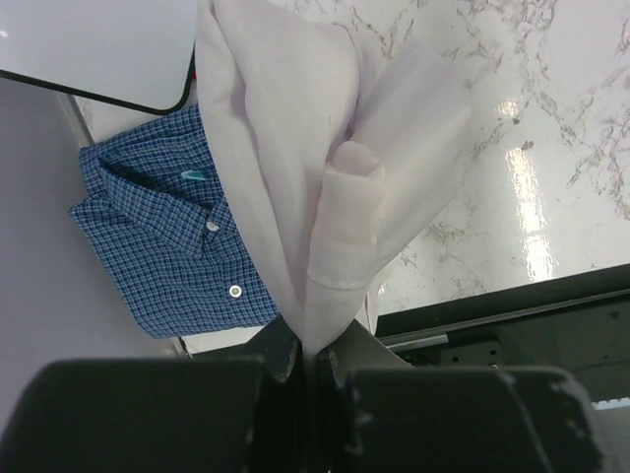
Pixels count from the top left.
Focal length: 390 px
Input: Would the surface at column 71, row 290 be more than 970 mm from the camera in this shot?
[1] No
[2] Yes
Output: 1
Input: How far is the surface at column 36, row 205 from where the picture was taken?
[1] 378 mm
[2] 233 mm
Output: 1
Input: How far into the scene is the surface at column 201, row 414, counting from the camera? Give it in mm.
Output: 31 mm
